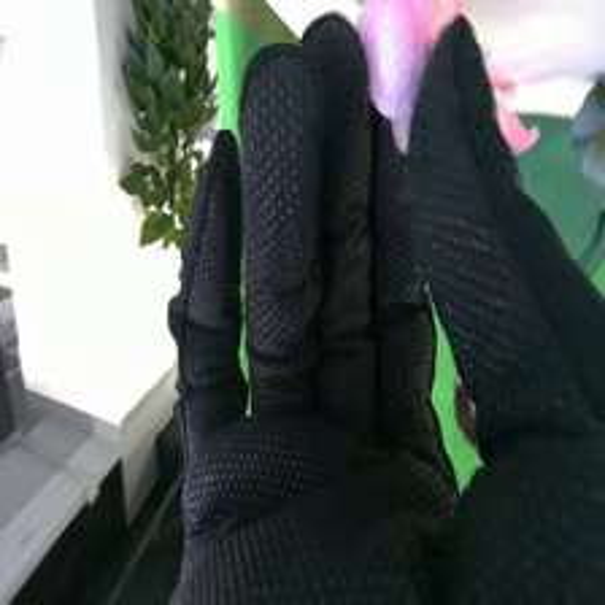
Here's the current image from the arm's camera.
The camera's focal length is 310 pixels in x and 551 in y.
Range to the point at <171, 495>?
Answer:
2.75m.
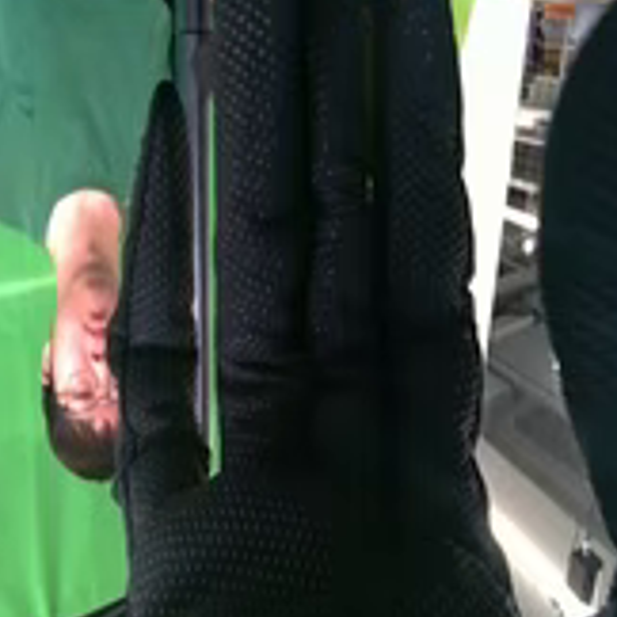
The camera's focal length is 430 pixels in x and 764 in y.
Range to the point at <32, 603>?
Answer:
1.14m.
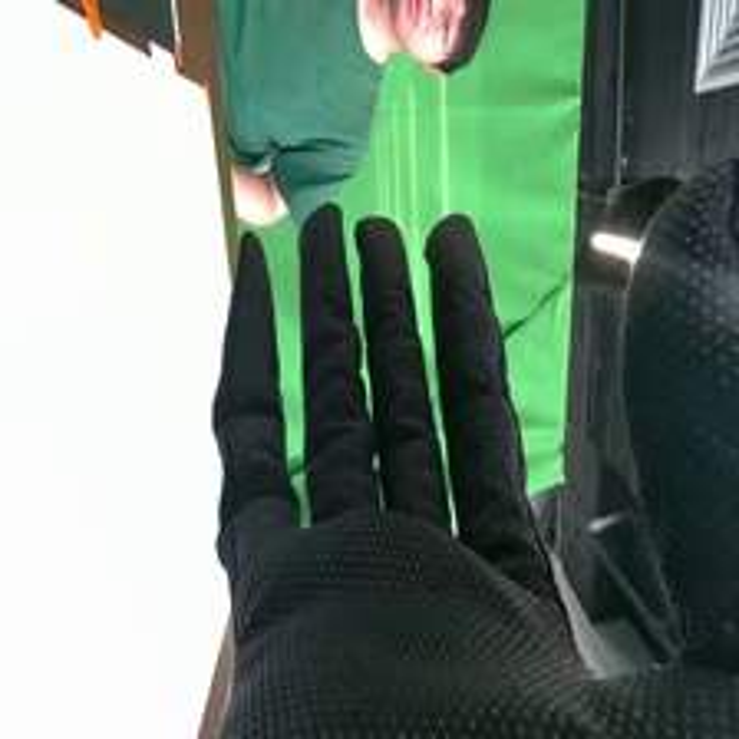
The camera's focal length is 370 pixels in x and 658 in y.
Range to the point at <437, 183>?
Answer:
1.32m.
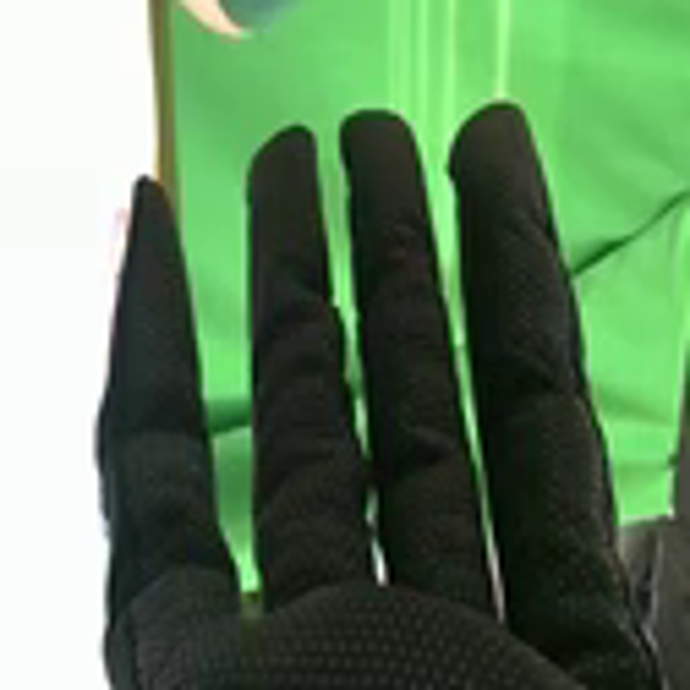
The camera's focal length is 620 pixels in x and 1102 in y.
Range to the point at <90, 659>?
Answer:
0.32m.
